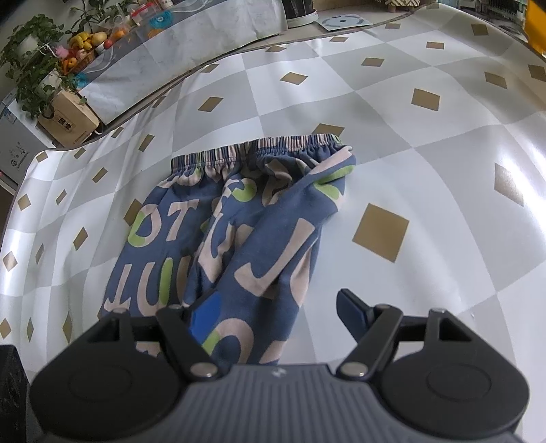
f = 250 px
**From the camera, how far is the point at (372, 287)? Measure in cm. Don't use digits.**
twenty centimetres

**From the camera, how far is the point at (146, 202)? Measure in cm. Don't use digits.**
thirty-four centimetres

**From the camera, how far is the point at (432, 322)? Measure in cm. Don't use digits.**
seven centimetres

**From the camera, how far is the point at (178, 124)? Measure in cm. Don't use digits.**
forty-five centimetres

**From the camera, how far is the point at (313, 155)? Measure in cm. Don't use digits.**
twenty-eight centimetres

